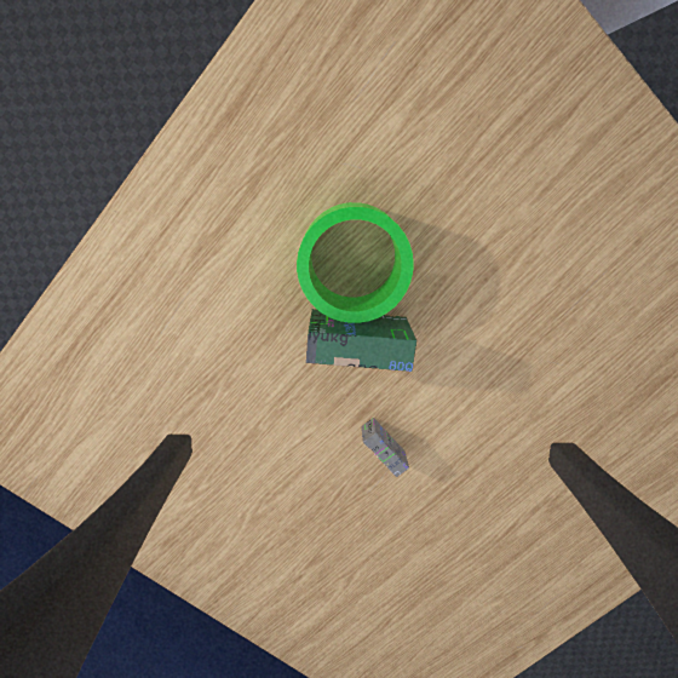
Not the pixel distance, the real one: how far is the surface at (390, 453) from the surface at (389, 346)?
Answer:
Approx. 13.0 cm
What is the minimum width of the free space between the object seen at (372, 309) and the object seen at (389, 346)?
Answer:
Approx. 0.4 cm
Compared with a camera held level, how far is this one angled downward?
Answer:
Approx. 70°
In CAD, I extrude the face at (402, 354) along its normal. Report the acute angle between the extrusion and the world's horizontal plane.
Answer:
Approx. 90°
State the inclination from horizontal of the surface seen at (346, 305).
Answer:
Approx. 89°
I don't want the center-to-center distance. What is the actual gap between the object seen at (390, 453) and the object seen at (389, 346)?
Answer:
Approx. 8.1 cm
